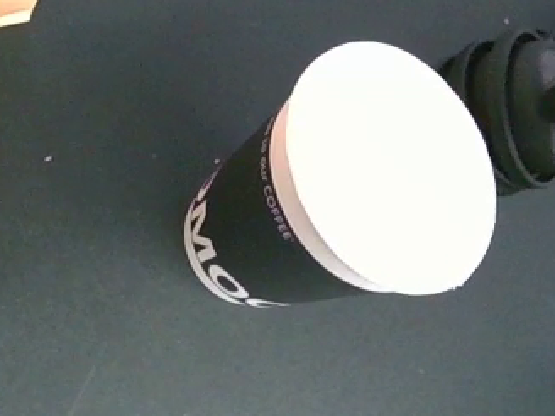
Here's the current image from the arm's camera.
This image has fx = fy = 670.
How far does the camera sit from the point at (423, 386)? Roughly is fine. 34 centimetres
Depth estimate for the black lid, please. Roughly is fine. 34 centimetres
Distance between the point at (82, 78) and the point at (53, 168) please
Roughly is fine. 4 centimetres
